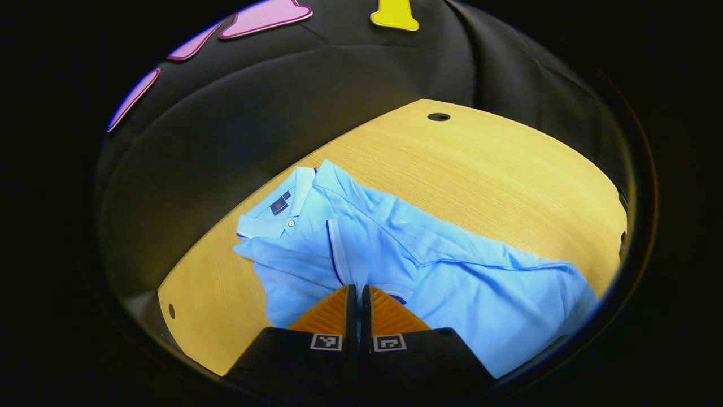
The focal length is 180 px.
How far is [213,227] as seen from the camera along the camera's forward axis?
28.8 centimetres

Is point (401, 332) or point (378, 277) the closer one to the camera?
point (401, 332)

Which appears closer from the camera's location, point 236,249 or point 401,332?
point 401,332

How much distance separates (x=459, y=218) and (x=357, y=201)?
11.7 cm

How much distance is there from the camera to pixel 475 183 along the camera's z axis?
0.608 ft

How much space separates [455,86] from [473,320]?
2.221ft

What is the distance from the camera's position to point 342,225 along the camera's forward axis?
19.0 centimetres

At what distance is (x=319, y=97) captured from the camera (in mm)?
247

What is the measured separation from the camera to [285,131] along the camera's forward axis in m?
0.259

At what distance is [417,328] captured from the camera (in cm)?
7.3

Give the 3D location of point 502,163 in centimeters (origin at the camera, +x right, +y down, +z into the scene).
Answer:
(20.0, -6.8, 18.9)

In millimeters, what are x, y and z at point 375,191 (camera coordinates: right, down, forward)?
(18, -20, 214)

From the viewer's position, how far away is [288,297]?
0.473 feet

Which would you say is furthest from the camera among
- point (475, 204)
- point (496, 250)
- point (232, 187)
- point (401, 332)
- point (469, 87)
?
point (469, 87)

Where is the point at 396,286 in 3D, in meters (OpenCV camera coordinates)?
(0.029, 0.074, 0.131)

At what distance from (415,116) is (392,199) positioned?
0.254 metres

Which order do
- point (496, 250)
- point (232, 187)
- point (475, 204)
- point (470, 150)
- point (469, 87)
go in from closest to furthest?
1. point (496, 250)
2. point (475, 204)
3. point (470, 150)
4. point (232, 187)
5. point (469, 87)

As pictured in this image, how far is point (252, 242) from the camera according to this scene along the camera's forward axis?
0.630 ft

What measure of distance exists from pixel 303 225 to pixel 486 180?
233 millimetres

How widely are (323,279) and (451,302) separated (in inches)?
4.52

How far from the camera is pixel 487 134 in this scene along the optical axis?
0.232 metres

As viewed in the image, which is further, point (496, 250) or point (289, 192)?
point (289, 192)

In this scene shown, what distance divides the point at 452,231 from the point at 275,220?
21.3cm
